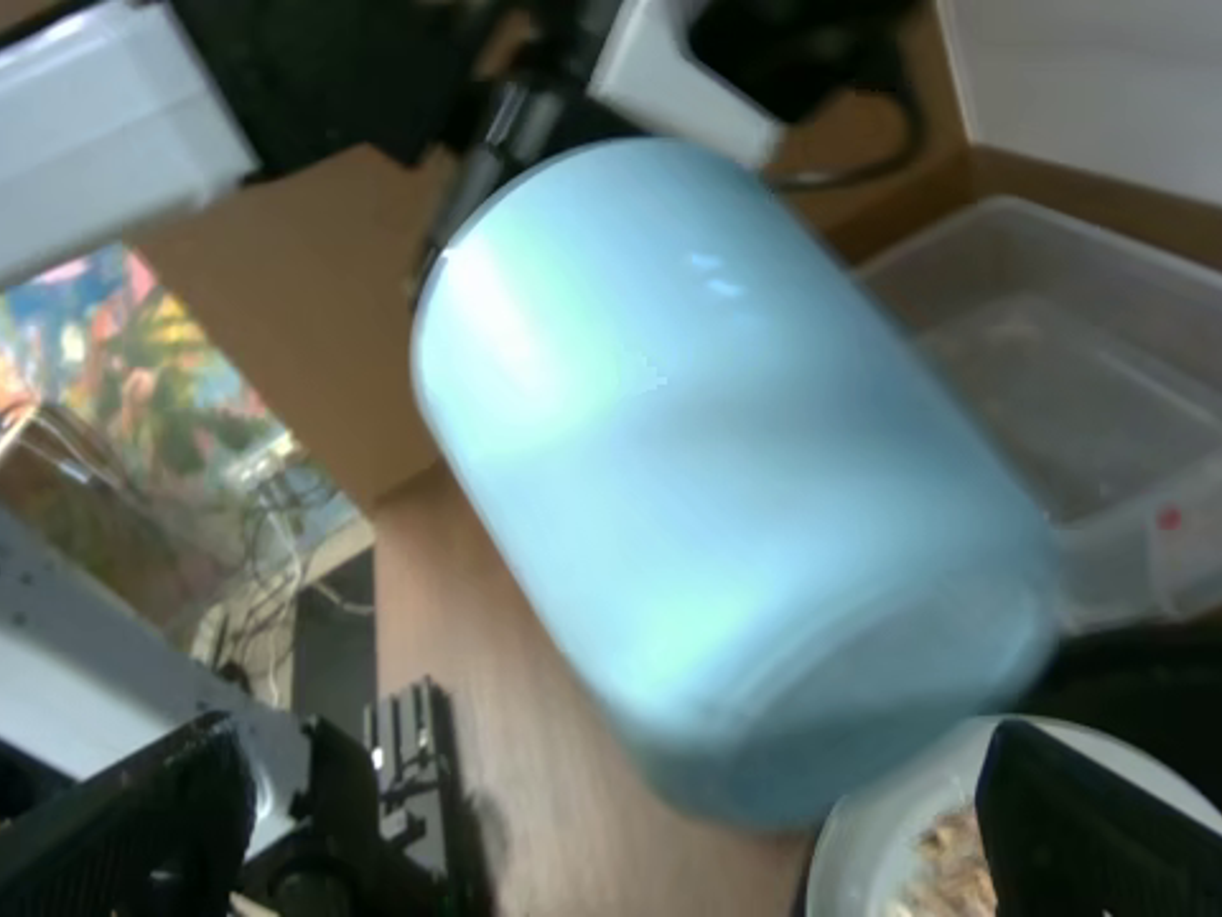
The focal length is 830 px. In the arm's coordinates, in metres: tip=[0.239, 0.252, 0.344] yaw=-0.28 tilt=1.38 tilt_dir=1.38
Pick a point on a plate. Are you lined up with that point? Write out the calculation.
Plate: at (861, 867)
Going straight down, the gripper lands: below the image
Gap right in the image ≈ -0.022 m
Gap up in the image ≈ 0.154 m
Image right, in the arm's axes = (cos(yaw), sin(yaw)) = (cos(-0.28), sin(-0.28)) = (0.961, -0.276)
Image up, in the arm's axes = (-sin(yaw), cos(yaw)) = (0.276, 0.961)
Move = gap right · image right + gap up · image up = -0.022 · (0.961, -0.276) + 0.154 · (0.276, 0.961) = (0.021, 0.154) m
Target = tip + move = (0.239, 0.252) + (0.021, 0.154) = (0.260, 0.406) m
Distance to move = √(0.021² + 0.154²) = 0.155 m
Lined up (within 0.02 m)? 0.155 ≥ 0.02, so no
